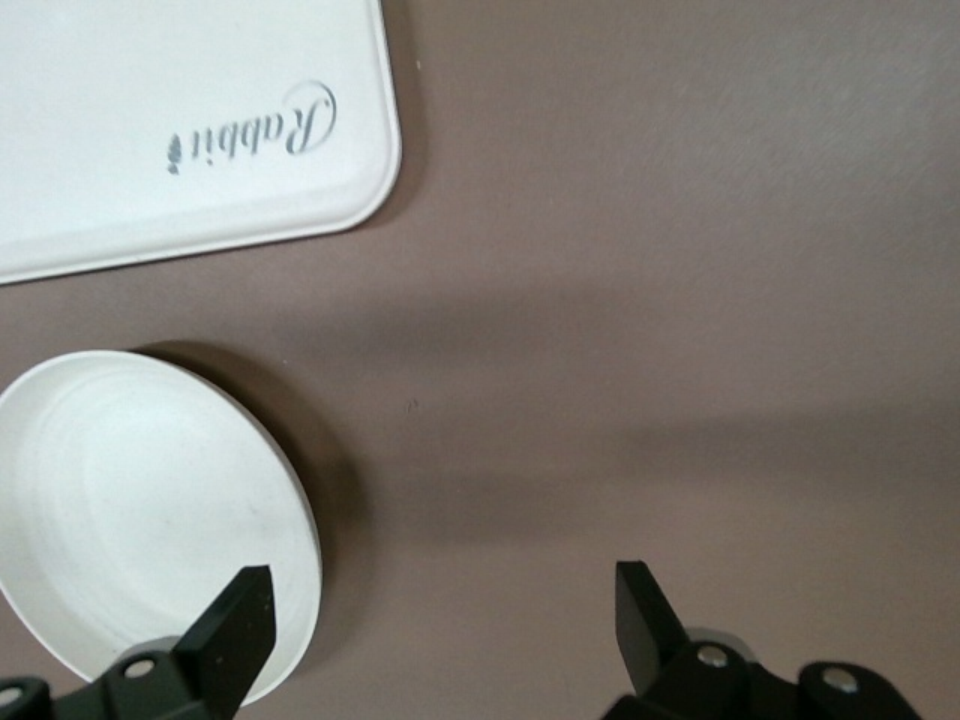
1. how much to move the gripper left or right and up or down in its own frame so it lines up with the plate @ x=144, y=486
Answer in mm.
167 mm to the left, then 22 mm down.
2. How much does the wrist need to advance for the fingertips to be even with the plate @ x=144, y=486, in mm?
Roughly 140 mm.
